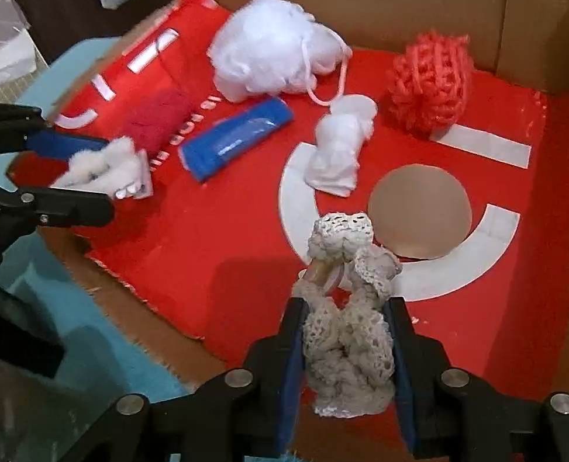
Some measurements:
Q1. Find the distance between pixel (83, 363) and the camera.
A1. 190 mm.

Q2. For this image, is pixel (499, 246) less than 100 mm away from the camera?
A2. No.

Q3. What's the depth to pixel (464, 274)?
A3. 155 mm.

